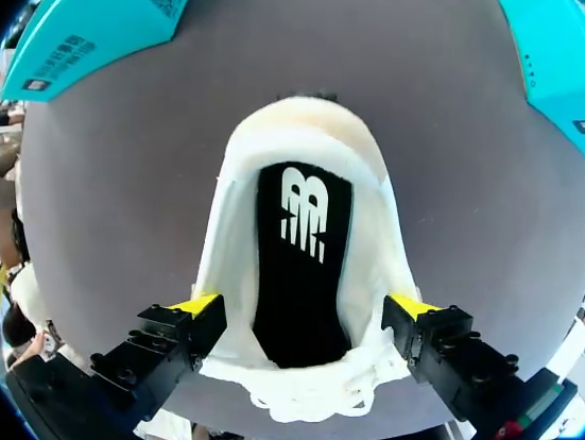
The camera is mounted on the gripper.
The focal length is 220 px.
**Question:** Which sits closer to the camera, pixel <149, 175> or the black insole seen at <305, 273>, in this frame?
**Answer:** The black insole seen at <305, 273> is nearer.

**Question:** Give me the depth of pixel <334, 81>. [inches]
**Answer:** About 6.0 inches.

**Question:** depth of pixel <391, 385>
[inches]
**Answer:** 8.8 inches.

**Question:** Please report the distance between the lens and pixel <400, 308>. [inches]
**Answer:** Roughly 3.3 inches.

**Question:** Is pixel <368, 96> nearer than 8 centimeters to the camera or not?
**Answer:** Nope

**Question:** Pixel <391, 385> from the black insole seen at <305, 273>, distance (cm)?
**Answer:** I'd say 24.1 centimeters.

